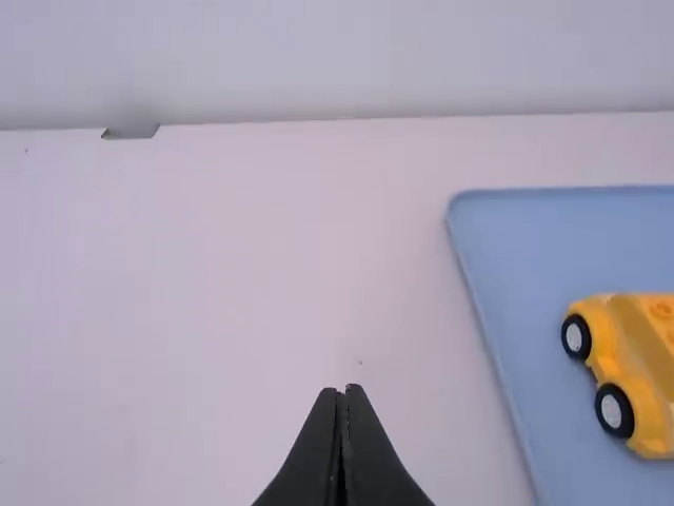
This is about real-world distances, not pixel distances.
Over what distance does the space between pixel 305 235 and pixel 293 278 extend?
0.052 meters

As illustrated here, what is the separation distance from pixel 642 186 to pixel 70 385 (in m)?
0.499

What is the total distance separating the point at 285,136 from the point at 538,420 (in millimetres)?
388

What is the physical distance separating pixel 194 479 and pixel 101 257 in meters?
0.211

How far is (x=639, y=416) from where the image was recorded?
0.204m

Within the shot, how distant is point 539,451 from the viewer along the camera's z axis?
226 mm

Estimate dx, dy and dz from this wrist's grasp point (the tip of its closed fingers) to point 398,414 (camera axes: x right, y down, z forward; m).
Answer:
(0.035, 0.059, 0.150)

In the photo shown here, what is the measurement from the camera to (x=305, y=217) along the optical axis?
0.378 m

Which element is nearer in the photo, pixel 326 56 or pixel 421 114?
pixel 326 56

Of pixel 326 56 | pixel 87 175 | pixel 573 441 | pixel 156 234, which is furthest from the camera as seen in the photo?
pixel 326 56

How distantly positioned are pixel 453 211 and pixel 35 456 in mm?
345

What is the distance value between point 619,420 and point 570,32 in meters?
0.440

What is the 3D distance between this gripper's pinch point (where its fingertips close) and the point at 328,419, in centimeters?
2.1

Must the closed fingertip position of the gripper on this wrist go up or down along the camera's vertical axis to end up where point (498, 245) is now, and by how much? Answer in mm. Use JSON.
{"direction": "up", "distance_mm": 45}

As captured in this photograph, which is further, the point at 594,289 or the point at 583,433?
the point at 594,289

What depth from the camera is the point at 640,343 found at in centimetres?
21.8

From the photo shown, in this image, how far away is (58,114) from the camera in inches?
20.73

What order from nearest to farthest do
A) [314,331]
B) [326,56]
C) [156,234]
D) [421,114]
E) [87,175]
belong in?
[314,331] < [156,234] < [87,175] < [326,56] < [421,114]

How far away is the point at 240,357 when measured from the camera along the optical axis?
10.83 inches

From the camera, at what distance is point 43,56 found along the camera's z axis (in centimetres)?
47.7

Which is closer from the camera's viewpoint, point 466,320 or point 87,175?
point 466,320

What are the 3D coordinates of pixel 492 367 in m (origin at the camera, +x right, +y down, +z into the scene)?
(0.100, 0.071, 0.266)

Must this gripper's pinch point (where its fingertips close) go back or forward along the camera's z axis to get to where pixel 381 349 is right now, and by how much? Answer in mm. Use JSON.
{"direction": "forward", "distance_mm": 183}

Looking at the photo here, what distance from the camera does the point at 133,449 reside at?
233 mm

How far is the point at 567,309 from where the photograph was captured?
29.3 cm

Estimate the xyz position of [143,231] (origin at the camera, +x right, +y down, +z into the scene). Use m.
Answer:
(-0.174, -0.024, 0.368)

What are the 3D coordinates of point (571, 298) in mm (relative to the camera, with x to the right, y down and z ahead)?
(171, 30, 302)
